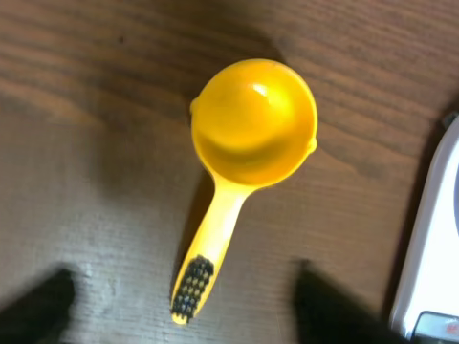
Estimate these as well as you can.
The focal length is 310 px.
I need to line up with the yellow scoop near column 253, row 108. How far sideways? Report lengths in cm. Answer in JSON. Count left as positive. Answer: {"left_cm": -4.0}
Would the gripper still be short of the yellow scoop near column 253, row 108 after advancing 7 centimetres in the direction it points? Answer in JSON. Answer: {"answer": true}
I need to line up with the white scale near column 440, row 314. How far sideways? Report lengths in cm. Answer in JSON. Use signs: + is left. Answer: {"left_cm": -15.7}
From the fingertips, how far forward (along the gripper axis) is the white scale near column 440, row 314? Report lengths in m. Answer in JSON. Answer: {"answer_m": 0.061}
